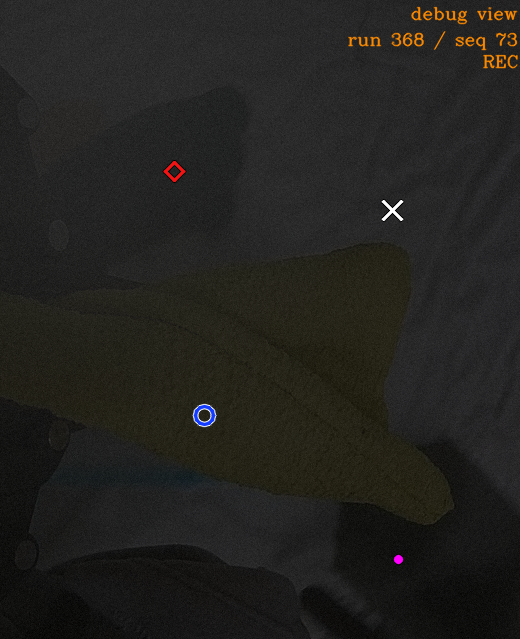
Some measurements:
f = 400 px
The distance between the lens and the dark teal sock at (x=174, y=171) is 18.9 centimeters.
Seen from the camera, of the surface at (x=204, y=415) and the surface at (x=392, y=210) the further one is the surface at (x=392, y=210).
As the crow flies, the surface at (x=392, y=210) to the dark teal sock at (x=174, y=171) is 15.8 centimeters.
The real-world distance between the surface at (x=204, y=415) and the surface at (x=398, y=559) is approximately 20.3 centimeters.
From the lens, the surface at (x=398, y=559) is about 19.8 centimeters away.
